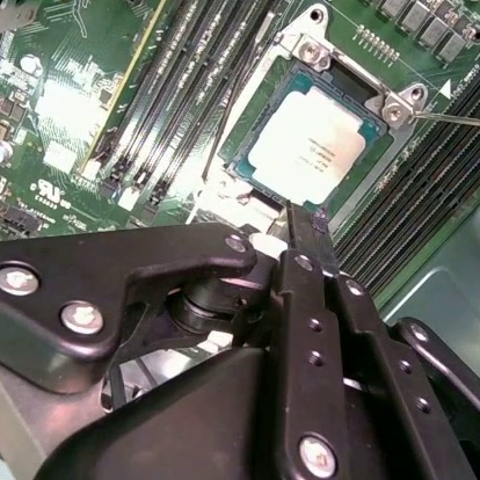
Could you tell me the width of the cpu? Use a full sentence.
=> Width-wise, the cpu comes in at 4.8 cm.
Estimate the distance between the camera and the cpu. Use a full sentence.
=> The cpu sits 20.7 cm from the camera.
